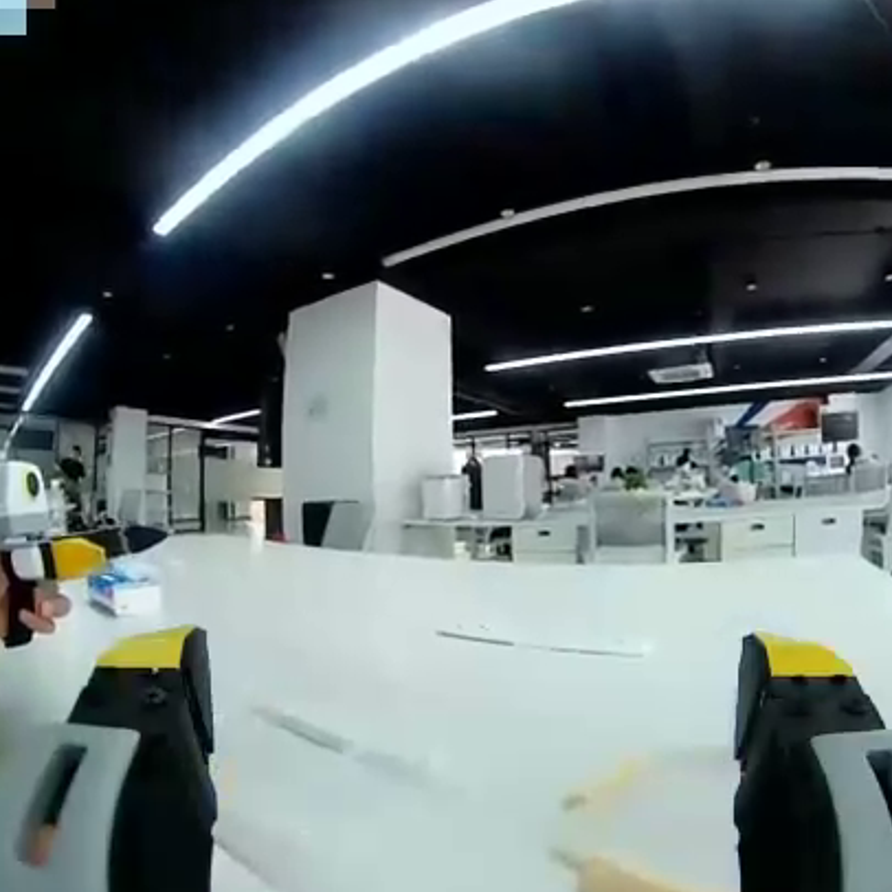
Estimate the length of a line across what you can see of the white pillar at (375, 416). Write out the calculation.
Physical size ~ 147.5 cm
Edges: (284, 416), (451, 416)
Size in pixels = 451 - 284 = 167 px
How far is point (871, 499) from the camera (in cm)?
203.1
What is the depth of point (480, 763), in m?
0.30
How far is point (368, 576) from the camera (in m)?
1.10
